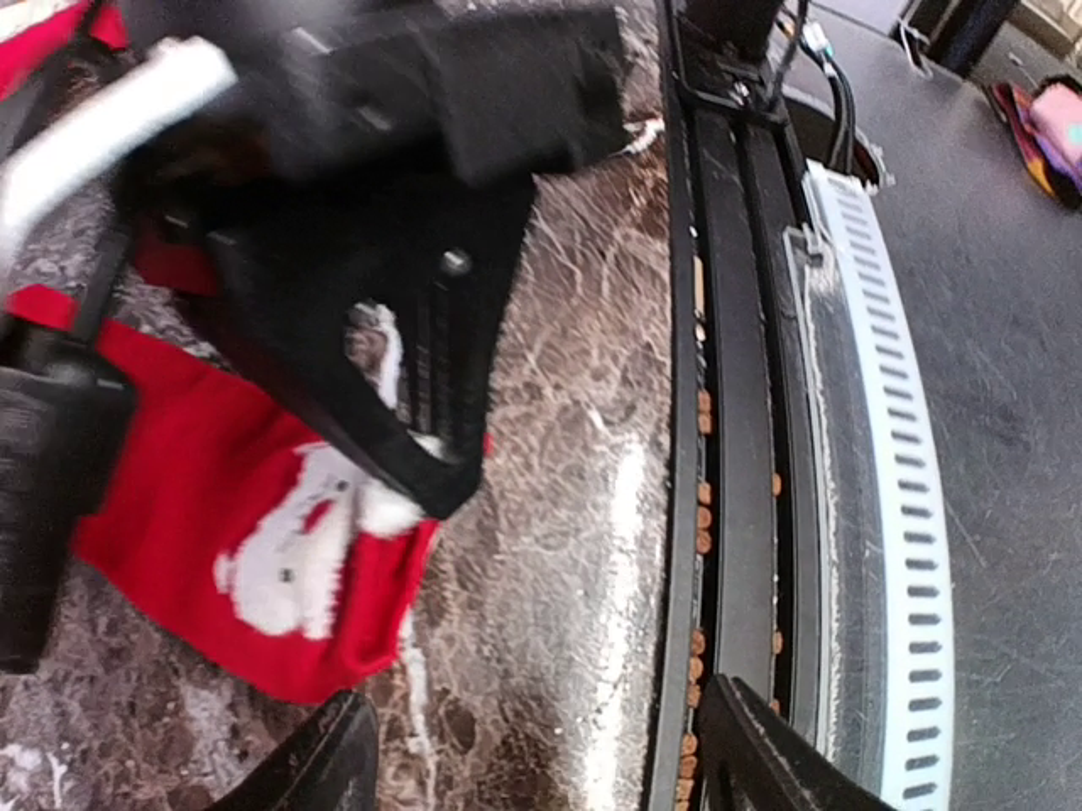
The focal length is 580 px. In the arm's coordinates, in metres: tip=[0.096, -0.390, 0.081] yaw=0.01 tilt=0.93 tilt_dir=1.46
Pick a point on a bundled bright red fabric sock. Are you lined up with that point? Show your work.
Bundled bright red fabric sock: at (224, 531)
Going straight down, the gripper lands at: (499, 707)
Gap right in the picture ≈ -0.080 m
Gap up in the picture ≈ 0.044 m
Picture right, in the arm's axes = (cos(yaw), sin(yaw)) = (cos(0.01), sin(0.01)) = (1.000, 0.010)
Picture up, in the arm's axes = (-sin(yaw), cos(yaw)) = (-0.010, 1.000)
Move = gap right · picture right + gap up · picture up = -0.080 · (1.000, 0.010) + 0.044 · (-0.010, 1.000) = (-0.080, 0.043) m
Target = tip + move = (0.096, -0.390) + (-0.080, 0.043) = (0.016, -0.347) m
Distance to move = √((-0.080)² + 0.043²) = 0.091 m
Lined up (within 0.02 m)? 0.091 ≥ 0.02, so no
